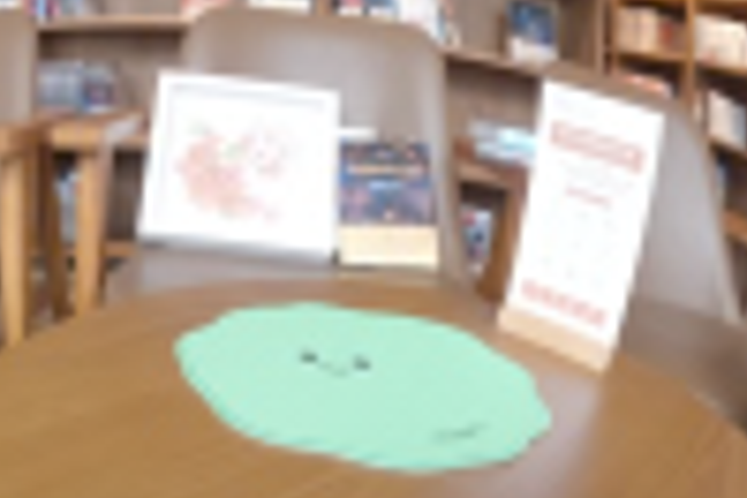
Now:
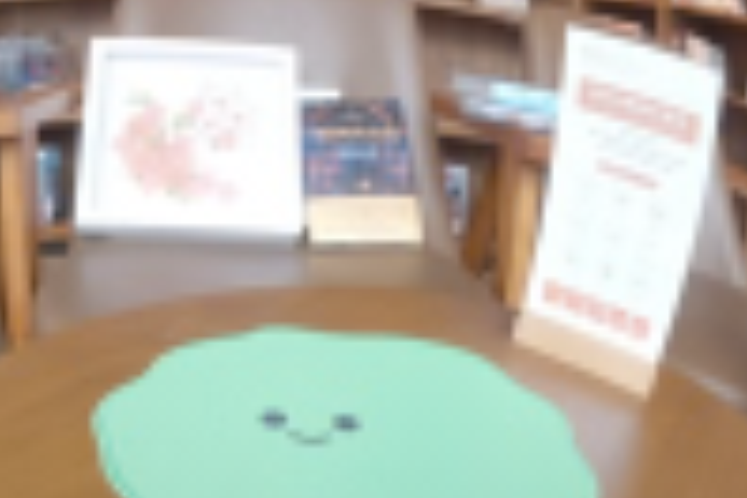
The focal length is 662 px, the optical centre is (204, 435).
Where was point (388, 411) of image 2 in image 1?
[394, 359]
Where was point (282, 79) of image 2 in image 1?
[324, 119]
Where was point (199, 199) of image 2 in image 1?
[247, 219]
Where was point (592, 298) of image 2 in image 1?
[560, 293]
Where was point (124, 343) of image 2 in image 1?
[195, 306]
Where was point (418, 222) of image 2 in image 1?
[435, 250]
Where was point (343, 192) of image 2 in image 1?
[371, 220]
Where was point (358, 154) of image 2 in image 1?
[386, 188]
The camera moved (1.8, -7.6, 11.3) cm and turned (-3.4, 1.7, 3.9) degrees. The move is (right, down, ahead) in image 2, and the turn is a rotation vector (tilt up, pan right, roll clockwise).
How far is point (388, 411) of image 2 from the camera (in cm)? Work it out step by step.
Match in image 1: (394, 359)
Lens distortion: small
Corrected for the turn = (394, 359) rotated by (3.4, -1.7, -3.9) degrees = (368, 308)
Shift in y = 308 - 411 = -103 px
Pixels from centre = 308 - 435 = -127 px
Depth = (focal length * move down - pixels from centre * move ahead) / shift = (662 * (-7.6) - (-127) * 11.3) / (-103) = (-5031.2 - (-1435.1)) / (-103) = -3596.1 / (-103) = 34.9 cm
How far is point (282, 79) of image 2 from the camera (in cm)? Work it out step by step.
Match in image 1: (324, 119)
Lens distortion: too large to triangulate
Estimated depth: about 82.1 cm
